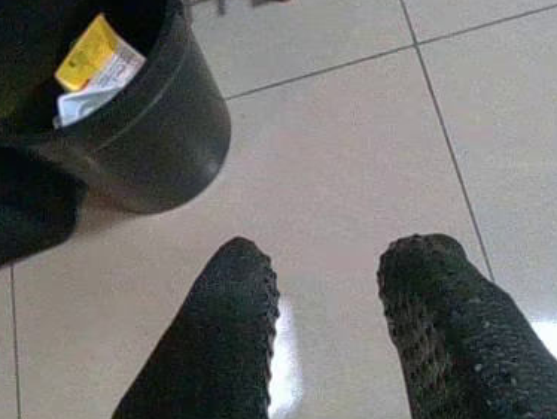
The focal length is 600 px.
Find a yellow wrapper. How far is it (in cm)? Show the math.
Location: (100, 52)
Edge pixels: (57, 105), (122, 39)
Apparent size = √((122 − 57)² + (105 − 39)²) = 93 px
Actual size ≈ 10.3 cm
Distance from the camera = focal length × actual size ÷ apparent size = 600 × 10.3 ÷ 93 = 66.5 cm
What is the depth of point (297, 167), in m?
0.732
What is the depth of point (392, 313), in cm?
9.8
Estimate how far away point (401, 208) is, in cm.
68.9
